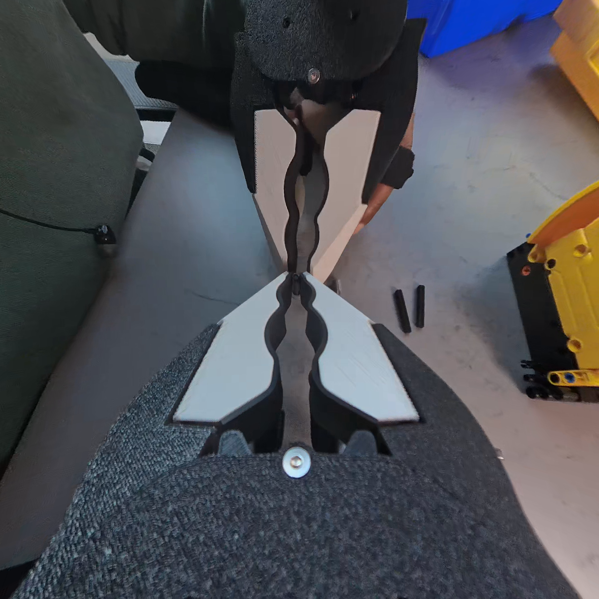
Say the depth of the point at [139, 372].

16.1 centimeters.

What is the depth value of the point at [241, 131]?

13.8 centimeters.

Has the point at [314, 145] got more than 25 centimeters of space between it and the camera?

Nope.

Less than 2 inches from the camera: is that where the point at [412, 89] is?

Nope.

